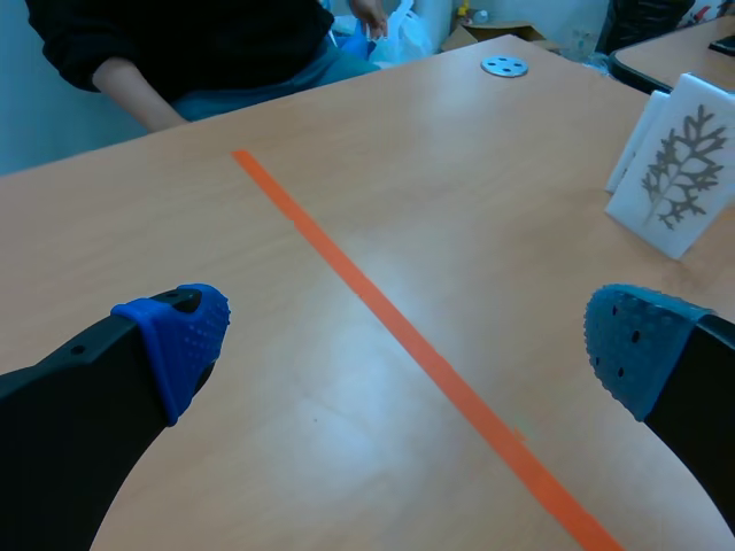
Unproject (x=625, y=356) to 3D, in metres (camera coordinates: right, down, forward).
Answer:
(0.055, 0.015, 0.096)

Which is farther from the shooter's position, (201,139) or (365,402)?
(201,139)

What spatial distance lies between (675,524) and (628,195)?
1.030ft

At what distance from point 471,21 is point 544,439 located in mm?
2536

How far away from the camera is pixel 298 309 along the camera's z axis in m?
0.392

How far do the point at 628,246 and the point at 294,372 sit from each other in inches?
14.11

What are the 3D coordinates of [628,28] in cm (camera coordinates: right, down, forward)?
(118.2, -118.2, 204.9)

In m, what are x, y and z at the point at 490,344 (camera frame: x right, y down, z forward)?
(0.099, 0.049, 0.373)

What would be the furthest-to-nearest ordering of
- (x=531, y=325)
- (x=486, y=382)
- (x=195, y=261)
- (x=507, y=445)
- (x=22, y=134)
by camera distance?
(x=22, y=134)
(x=195, y=261)
(x=531, y=325)
(x=486, y=382)
(x=507, y=445)

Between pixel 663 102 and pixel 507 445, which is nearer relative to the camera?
pixel 507 445

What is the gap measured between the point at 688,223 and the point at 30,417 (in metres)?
0.508

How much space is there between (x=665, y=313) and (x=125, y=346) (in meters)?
0.101

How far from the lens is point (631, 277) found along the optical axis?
16.97 inches

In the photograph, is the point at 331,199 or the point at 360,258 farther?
the point at 331,199

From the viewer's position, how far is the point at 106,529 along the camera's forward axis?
0.275 m

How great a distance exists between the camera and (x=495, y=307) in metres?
0.400

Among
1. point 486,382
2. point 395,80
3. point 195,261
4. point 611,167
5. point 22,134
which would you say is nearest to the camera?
point 486,382

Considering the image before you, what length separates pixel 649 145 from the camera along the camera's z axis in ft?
1.405

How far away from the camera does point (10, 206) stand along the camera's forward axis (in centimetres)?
47.1

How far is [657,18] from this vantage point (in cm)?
195.7

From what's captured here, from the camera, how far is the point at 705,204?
0.405m

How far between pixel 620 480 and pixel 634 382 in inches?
10.27

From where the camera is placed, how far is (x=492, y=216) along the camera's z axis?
1.591 ft
